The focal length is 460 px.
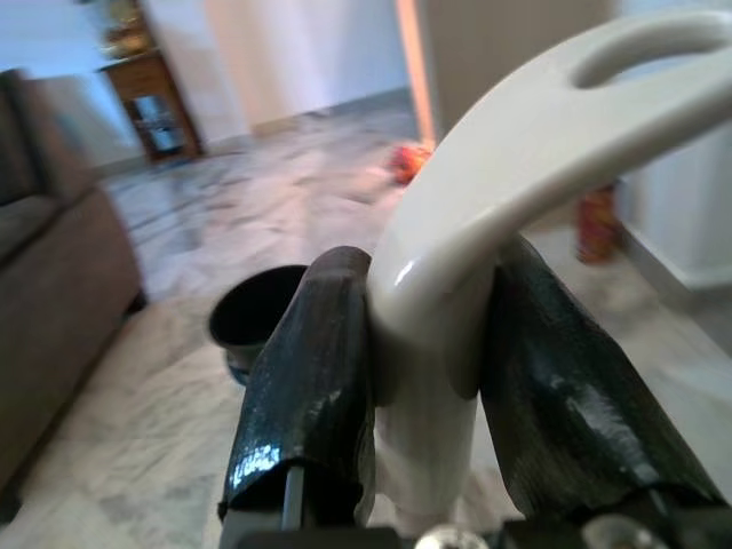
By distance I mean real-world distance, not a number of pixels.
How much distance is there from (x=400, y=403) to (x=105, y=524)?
1.139m

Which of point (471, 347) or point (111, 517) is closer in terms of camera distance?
point (471, 347)

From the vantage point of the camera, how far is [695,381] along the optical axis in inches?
35.30

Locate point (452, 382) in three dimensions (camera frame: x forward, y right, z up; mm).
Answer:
(75, 14, -18)

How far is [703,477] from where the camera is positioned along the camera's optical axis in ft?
0.255

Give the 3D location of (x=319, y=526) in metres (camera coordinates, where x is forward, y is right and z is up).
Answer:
(0.076, -0.008, -0.042)

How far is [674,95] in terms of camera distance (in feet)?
0.251

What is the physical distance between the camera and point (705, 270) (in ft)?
3.169

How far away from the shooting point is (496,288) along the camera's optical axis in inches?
2.70

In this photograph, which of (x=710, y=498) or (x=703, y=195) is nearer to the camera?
(x=710, y=498)

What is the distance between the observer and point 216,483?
0.969m

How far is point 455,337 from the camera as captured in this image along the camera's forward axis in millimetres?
67

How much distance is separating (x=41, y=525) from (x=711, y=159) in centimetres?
152.7

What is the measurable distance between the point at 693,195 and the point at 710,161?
0.077 metres

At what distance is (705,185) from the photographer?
88.0 cm

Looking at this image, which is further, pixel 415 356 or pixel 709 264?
pixel 709 264

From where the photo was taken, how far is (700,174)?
88.8 cm

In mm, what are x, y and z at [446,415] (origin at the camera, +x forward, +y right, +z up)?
(83, 15, -26)

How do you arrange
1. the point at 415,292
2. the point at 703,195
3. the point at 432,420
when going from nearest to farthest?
the point at 415,292, the point at 432,420, the point at 703,195

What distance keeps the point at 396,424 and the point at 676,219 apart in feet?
3.657

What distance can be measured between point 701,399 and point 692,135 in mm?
1017

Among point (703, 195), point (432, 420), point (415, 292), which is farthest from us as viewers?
point (703, 195)

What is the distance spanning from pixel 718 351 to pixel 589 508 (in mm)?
1090
